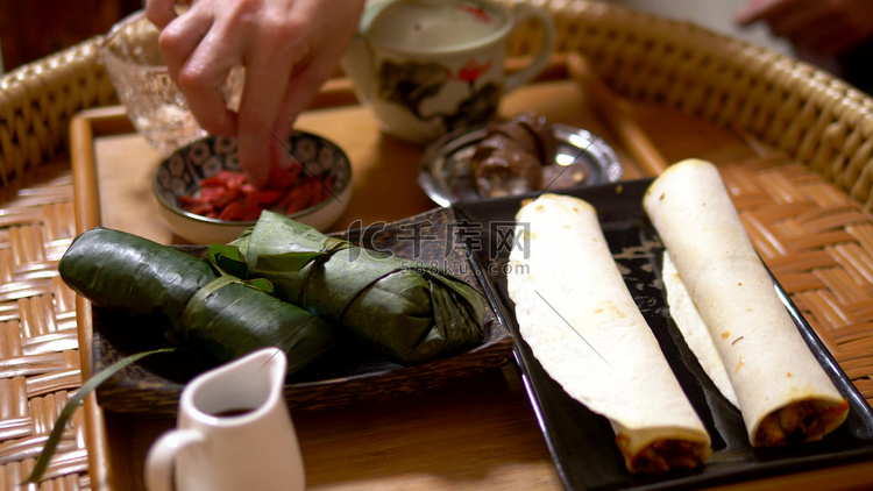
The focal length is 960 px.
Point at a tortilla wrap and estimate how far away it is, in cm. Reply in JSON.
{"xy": [743, 308], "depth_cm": 40.5}
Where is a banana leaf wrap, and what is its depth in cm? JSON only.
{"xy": [191, 299], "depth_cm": 39.2}
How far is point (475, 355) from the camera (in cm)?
38.3
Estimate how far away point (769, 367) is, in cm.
37.8
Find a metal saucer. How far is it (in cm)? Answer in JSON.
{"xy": [462, 144], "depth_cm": 54.3}
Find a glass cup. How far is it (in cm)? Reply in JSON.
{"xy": [154, 85], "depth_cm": 50.2}
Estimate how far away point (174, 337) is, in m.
0.393
